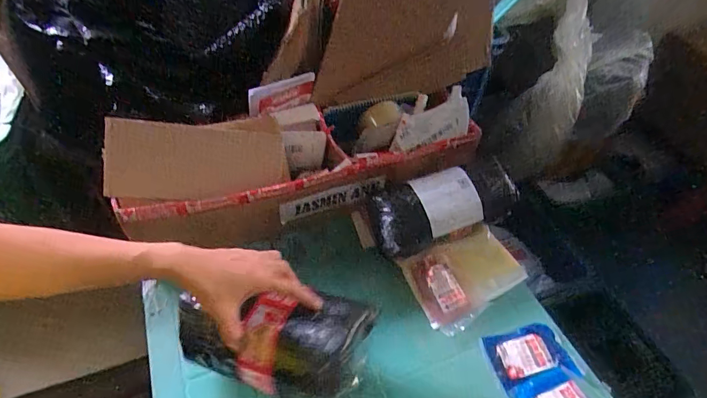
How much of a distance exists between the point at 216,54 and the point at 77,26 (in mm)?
221

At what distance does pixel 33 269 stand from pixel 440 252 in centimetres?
55.5

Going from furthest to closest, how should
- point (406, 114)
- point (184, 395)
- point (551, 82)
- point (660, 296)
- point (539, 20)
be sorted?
point (660, 296), point (539, 20), point (551, 82), point (406, 114), point (184, 395)

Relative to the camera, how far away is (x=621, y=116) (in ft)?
4.011

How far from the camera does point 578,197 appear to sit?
142.8cm

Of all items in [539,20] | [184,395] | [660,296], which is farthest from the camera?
[660,296]

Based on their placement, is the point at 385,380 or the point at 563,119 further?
the point at 563,119

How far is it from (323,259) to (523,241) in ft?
3.288

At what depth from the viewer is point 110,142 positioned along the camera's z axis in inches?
22.21

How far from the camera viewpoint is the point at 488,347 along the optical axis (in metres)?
0.618

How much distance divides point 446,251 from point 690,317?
131.4 cm

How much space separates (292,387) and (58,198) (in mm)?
530

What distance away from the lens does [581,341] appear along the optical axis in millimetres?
1197

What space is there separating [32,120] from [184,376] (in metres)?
0.471

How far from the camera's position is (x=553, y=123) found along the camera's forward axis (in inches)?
46.60

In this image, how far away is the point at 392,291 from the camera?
2.274 feet

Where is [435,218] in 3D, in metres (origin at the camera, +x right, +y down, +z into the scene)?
(0.131, 0.031, 0.656)

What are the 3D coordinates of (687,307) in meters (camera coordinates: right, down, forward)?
(1.184, 0.384, 1.449)

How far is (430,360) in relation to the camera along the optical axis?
0.609m

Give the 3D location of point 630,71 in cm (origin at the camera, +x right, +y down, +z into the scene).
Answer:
(77.7, -35.6, 114.7)

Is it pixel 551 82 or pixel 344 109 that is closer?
pixel 344 109

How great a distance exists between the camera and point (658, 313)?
150.1 centimetres

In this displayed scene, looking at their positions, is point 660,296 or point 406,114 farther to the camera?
point 660,296
